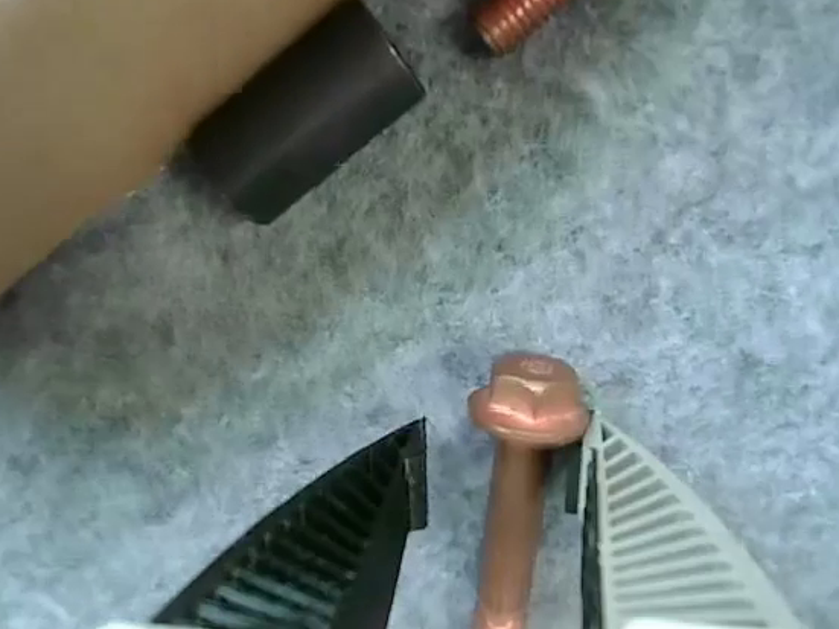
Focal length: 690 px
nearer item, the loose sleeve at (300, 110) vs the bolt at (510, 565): the loose sleeve
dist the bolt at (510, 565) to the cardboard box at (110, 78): 3.8 inches
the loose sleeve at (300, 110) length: 1.3 inches
